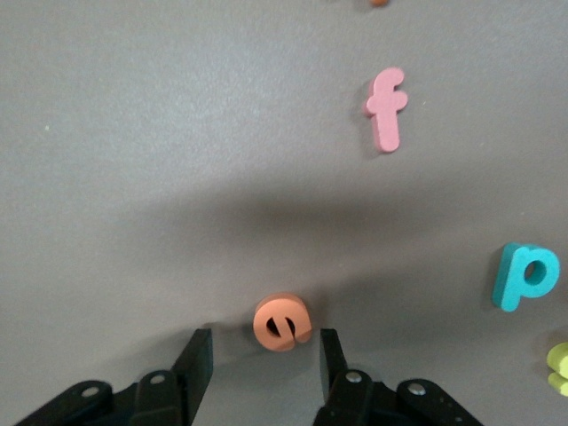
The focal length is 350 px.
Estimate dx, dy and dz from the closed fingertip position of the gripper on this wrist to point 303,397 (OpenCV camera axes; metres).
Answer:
(0.019, 0.026, 0.002)

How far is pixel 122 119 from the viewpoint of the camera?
143 mm

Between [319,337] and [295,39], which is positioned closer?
[295,39]

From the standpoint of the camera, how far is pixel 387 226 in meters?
0.156

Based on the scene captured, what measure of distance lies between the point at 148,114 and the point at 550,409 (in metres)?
0.242

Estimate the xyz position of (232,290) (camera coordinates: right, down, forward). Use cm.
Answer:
(-2.5, 3.4, 15.7)

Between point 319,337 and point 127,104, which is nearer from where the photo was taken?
point 127,104

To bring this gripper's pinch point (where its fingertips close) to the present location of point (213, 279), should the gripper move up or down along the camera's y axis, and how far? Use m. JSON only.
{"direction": "up", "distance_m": 0.034}

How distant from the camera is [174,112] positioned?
143mm

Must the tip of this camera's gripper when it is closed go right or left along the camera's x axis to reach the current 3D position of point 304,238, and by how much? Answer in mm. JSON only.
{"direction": "right", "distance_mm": 18}

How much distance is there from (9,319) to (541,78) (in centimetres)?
25.9

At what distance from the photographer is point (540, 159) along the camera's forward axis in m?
0.155

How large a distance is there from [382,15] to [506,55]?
57 millimetres

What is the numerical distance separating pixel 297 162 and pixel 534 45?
11.4cm

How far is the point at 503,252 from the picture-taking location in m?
0.161

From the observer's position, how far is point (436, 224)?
0.516 feet

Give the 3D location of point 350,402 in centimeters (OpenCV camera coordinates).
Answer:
(1.8, 5.4, 9.9)

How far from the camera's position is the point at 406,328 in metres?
0.165

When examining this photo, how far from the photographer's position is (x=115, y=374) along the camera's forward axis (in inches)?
6.29

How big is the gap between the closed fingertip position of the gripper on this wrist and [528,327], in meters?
0.130

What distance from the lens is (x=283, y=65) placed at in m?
0.143

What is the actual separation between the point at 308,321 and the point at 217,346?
0.146ft

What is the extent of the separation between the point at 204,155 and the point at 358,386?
0.106 meters

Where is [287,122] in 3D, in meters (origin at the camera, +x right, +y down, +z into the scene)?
(0.000, -0.040, 0.147)
